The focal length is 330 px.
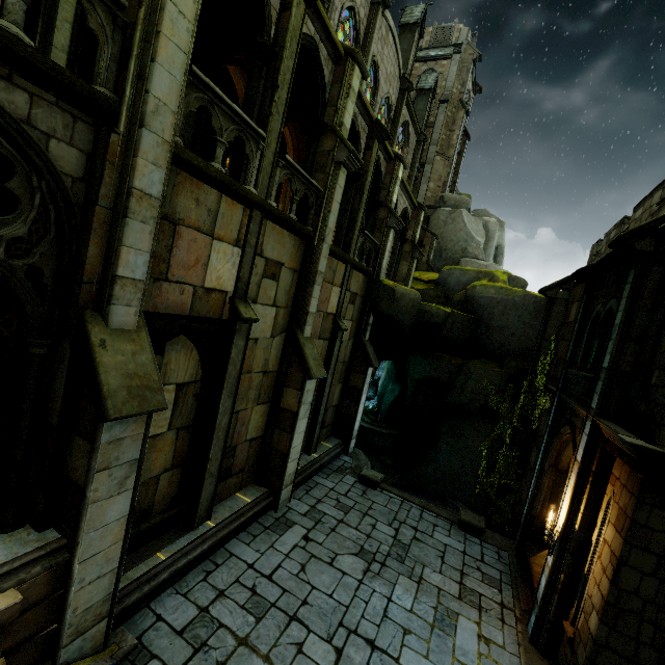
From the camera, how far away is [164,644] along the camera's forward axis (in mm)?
6059

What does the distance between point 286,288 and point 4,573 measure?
7720mm

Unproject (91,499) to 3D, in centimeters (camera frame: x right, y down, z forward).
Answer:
(-354, 245, 489)

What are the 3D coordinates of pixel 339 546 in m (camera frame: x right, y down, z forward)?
(0.20, 6.20, 9.65)

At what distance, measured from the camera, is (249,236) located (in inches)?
316

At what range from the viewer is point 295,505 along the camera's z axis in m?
11.1

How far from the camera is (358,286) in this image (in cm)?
1504

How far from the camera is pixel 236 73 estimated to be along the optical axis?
1052 centimetres

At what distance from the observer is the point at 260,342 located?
9.41 metres

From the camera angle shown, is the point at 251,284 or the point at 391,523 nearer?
the point at 251,284

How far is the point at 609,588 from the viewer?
235 inches

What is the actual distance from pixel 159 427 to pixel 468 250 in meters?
26.2

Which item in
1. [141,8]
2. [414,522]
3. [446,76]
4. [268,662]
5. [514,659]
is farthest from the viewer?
[446,76]

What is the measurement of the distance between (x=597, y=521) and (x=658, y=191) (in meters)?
11.5

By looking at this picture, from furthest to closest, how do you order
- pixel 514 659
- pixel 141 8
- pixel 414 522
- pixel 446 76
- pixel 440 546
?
pixel 446 76 → pixel 414 522 → pixel 440 546 → pixel 514 659 → pixel 141 8

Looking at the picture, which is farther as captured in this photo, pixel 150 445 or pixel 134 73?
pixel 150 445

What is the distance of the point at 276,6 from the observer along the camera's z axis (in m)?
7.63

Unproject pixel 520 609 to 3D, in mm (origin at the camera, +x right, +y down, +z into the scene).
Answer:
(4940, 7294, 8758)

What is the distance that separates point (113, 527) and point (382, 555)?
24.3 ft

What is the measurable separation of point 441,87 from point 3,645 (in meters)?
39.1

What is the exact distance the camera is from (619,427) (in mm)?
6660

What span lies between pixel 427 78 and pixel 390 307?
76.2 ft

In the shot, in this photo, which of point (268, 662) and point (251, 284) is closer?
point (268, 662)
